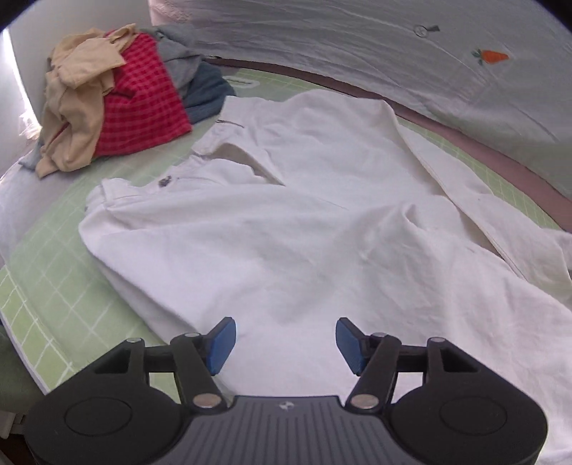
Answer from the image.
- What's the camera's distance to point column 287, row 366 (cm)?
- Somewhere near 19.8 cm.
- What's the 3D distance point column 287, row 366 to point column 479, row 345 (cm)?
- Roughly 17.6 cm in a straight line.
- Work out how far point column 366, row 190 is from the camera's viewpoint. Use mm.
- Estimated at 315 mm.
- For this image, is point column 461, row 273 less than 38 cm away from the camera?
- yes
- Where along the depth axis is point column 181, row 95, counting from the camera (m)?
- It's about 0.383 m away.
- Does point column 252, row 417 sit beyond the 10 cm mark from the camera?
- no
